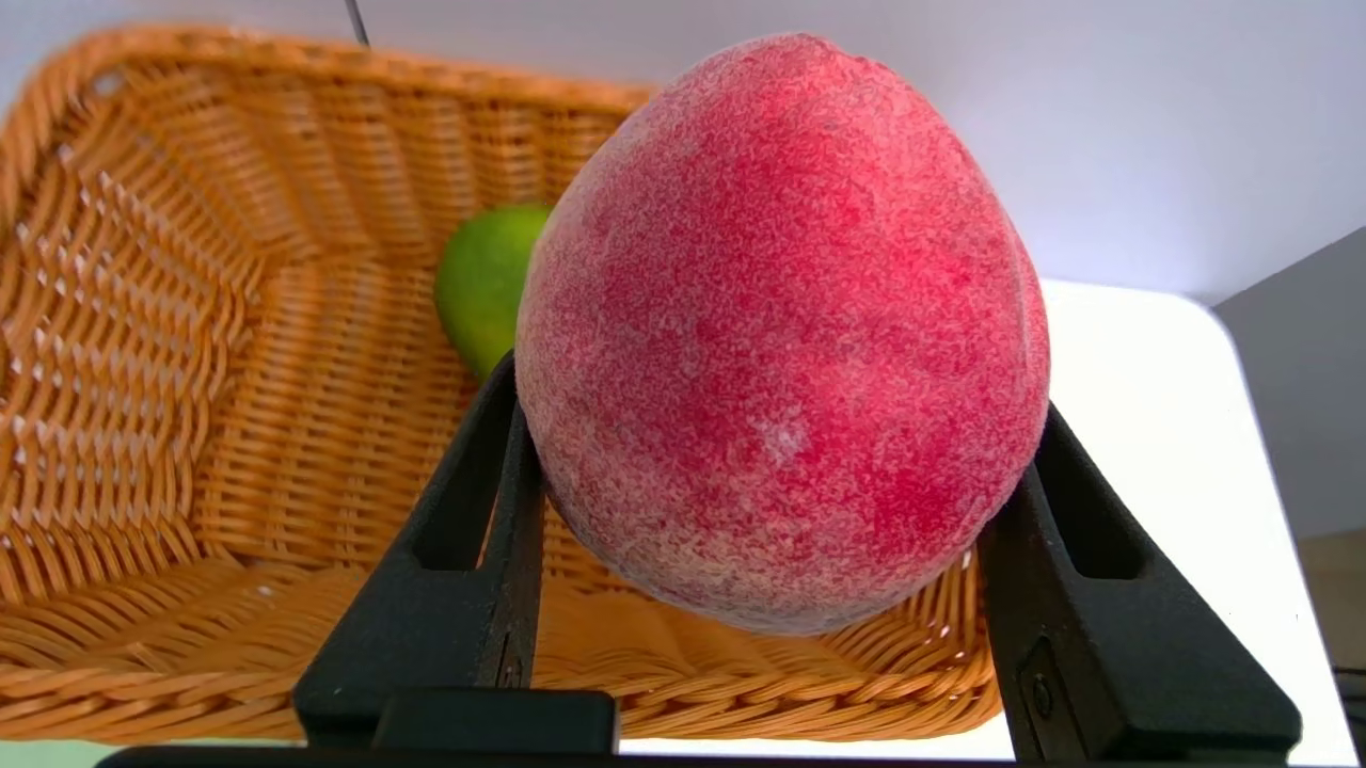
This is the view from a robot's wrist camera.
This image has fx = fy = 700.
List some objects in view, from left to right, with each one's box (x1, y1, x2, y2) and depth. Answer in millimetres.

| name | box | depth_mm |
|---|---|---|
| brown wicker basket | [0, 28, 999, 742] | 247 |
| green fruit | [433, 205, 551, 381] | 210 |

